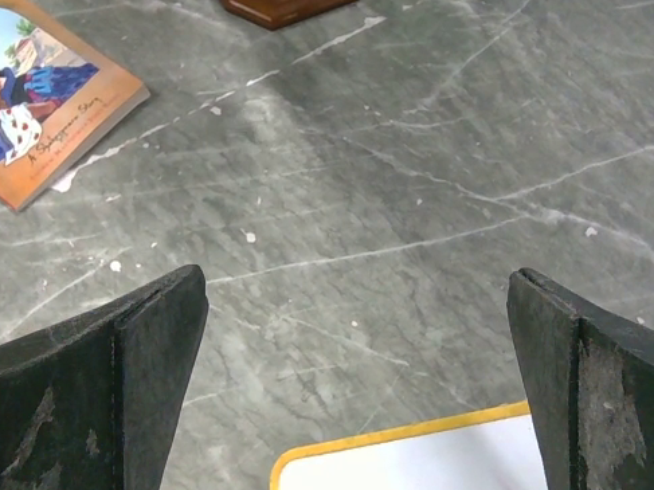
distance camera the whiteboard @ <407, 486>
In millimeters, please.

Close to 274 mm.

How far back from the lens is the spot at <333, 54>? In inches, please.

Roughly 17.7 in.

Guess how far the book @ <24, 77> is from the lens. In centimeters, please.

Maybe 42.0 cm.

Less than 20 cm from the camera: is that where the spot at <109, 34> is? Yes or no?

No.

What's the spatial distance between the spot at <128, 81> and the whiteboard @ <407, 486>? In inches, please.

I get 13.7 in.

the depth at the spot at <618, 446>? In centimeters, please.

That's 8.3 cm.

